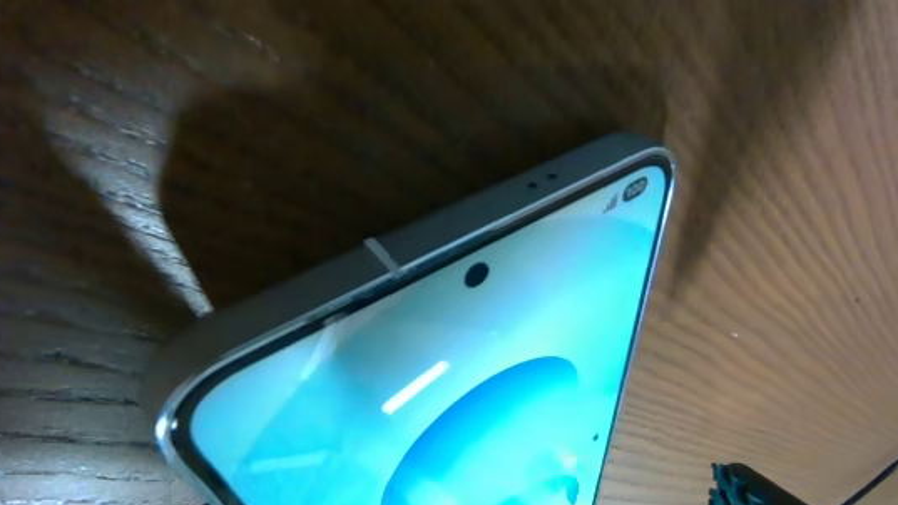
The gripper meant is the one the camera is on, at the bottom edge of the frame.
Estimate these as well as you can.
* **end effector lateral offset to the phone:** 0.014 metres left.
* **up/down move to align with the phone (tool frame):** 0.029 metres up.
